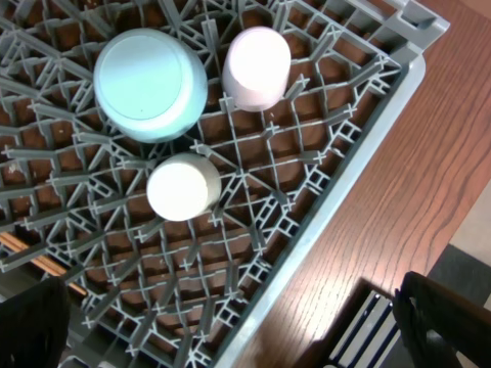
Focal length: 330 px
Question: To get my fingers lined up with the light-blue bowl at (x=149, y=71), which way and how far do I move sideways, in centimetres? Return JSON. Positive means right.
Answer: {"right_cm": -7.6}

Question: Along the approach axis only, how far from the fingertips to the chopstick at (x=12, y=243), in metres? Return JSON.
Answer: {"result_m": 0.270}

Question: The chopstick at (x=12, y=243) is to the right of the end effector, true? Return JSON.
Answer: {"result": false}

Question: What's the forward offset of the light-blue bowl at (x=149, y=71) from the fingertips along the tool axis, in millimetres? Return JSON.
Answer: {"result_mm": 261}

